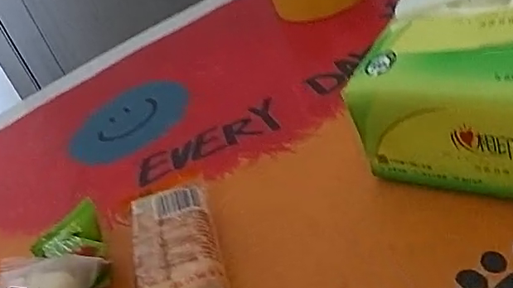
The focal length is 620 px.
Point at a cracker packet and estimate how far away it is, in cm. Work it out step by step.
Pixel: (181, 266)
Edges: (134, 280), (220, 257)
Span in pixels = sqrt((220 - 134)^2 + (280 - 257)^2) = 89 px
True span ≈ 4.0 cm
Depth = focal length * true span / span in pixels = 620 * 4.0 / 89 = 27.9 cm
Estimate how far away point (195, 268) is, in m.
0.27
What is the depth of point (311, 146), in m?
0.34
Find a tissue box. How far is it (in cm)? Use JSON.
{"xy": [509, 98], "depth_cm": 21.5}
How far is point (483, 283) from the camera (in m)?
0.23
